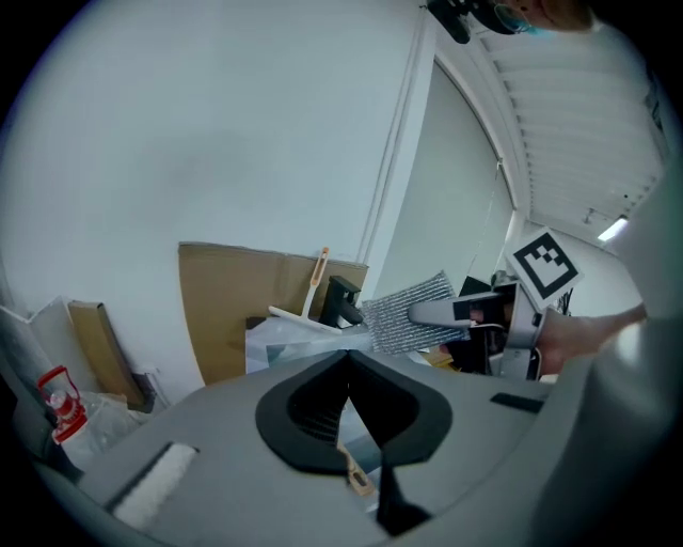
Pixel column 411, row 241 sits 94 centimetres from the camera.
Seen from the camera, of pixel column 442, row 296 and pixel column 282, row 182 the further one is pixel column 282, row 182.
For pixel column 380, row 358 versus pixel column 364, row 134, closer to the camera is pixel column 380, row 358.
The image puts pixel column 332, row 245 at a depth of 56 centimetres.
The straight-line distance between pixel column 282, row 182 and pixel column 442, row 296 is 47 centimetres.
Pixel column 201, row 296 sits 39 centimetres from the camera.
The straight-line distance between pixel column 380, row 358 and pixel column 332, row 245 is 49 centimetres.
